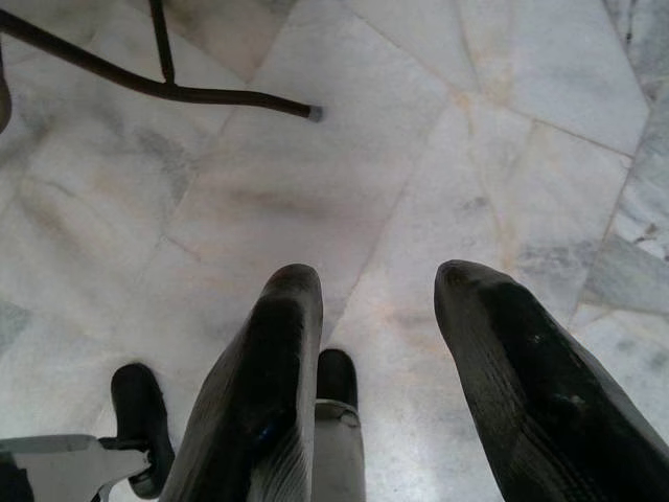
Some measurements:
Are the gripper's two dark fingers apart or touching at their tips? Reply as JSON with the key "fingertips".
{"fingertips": "apart"}
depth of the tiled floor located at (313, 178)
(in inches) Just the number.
27.4
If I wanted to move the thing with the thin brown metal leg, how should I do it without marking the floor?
Lift it clear of the floor rather than dragging it, so its leg doesn't scrape the stone.
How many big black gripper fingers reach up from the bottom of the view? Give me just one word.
Two
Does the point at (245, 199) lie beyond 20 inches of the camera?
yes
